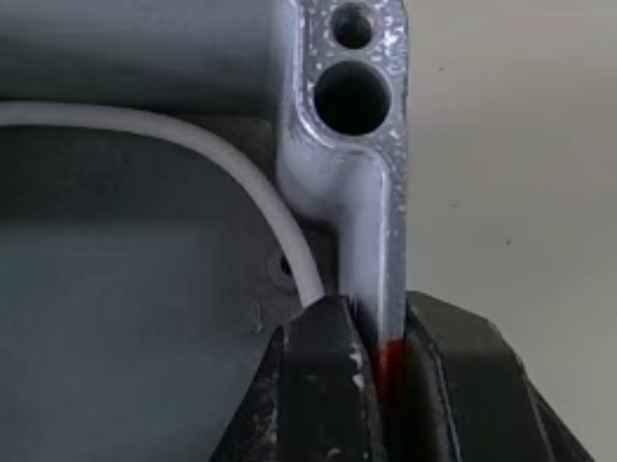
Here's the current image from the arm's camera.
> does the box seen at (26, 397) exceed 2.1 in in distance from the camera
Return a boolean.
True
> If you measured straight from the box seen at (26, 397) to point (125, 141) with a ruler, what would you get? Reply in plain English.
The estimated distance from point (125, 141) to the box seen at (26, 397) is 1.3 in.
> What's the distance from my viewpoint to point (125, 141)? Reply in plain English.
From the viewpoint of this photo, point (125, 141) is 4.6 in away.
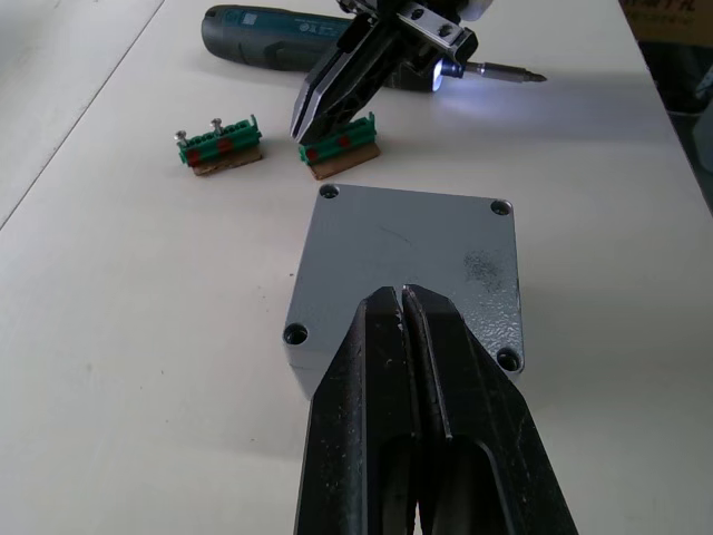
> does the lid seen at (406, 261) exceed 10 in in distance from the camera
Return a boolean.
False
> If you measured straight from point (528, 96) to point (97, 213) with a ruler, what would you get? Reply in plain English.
The estimated distance from point (97, 213) to point (528, 96) is 11.2 in.
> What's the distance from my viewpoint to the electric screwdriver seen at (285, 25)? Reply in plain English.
From the viewpoint of this photo, the electric screwdriver seen at (285, 25) is 11.5 in away.
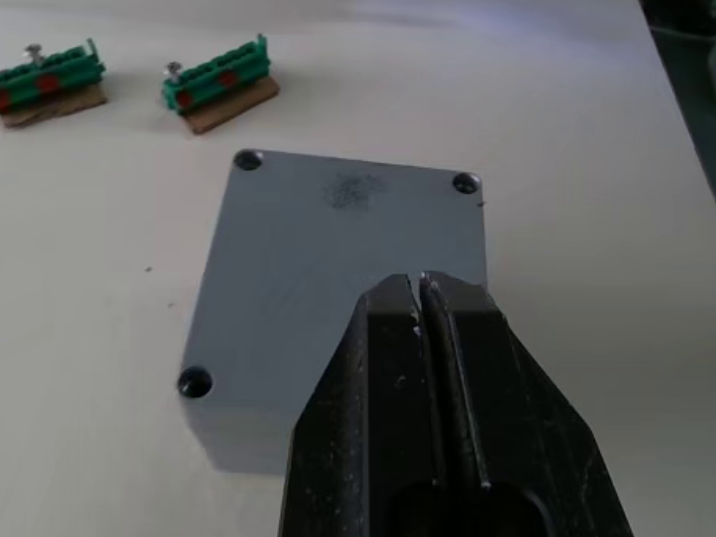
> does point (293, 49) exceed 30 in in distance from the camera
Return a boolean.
False
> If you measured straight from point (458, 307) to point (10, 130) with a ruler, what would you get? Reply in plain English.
The estimated distance from point (10, 130) to point (458, 307) is 9.3 in.
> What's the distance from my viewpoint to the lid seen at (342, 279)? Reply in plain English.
From the viewpoint of this photo, the lid seen at (342, 279) is 6.1 in away.
